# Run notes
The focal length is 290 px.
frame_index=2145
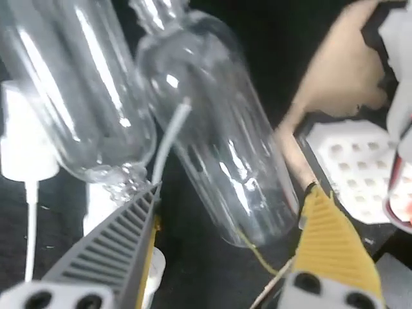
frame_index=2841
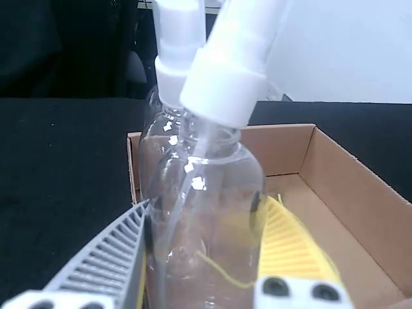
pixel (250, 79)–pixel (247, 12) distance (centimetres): 1.7
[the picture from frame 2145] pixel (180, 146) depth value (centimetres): 14.8
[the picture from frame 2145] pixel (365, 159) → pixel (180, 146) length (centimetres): 8.8
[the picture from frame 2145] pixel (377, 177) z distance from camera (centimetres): 14.1
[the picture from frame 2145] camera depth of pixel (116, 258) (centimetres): 8.9
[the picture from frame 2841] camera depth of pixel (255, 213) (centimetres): 10.1
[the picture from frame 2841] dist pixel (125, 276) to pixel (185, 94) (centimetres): 5.6
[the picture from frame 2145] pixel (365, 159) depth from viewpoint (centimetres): 13.7
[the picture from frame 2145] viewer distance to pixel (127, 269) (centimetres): 8.7
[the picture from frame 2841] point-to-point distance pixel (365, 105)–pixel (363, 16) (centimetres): 51.8
